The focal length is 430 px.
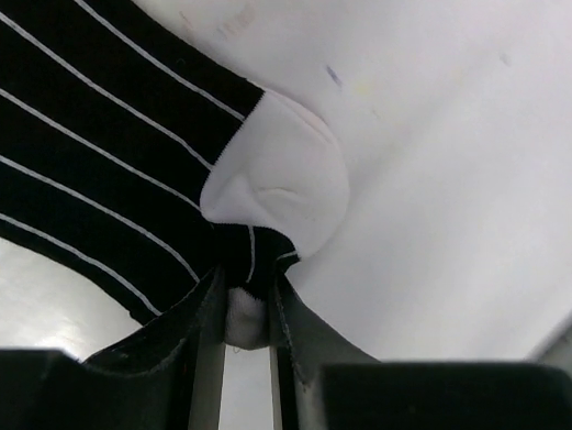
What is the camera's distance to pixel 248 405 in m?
0.17

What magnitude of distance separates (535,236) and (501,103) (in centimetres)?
6.7

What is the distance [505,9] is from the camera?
16.9 centimetres

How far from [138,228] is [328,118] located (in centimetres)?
7.6

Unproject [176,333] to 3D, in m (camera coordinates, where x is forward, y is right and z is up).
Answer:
(0.086, -0.022, -0.024)

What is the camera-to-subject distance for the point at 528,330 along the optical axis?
21.9cm

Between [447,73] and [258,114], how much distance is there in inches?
3.12

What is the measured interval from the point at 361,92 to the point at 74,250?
11.2 centimetres

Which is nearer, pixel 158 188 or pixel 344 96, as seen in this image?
pixel 158 188

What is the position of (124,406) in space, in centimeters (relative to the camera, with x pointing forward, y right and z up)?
(4.6, -1.8, -2.1)

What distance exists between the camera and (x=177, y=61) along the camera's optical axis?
0.422ft

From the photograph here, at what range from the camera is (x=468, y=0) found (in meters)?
0.16

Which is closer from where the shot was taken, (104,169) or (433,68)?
(104,169)

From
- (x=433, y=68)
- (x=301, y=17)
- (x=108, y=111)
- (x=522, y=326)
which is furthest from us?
(x=522, y=326)

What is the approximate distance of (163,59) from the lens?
12.7 centimetres

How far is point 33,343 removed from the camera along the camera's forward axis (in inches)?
5.49

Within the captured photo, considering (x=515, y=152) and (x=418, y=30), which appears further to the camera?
(x=515, y=152)

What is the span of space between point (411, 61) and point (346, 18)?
0.099 ft

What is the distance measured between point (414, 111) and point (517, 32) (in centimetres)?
5.4

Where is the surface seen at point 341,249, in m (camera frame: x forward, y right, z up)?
(0.171, 0.022, -0.013)

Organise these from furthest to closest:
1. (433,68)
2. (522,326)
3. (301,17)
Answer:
(522,326)
(433,68)
(301,17)

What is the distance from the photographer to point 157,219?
0.14 m

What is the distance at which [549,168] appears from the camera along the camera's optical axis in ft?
0.65
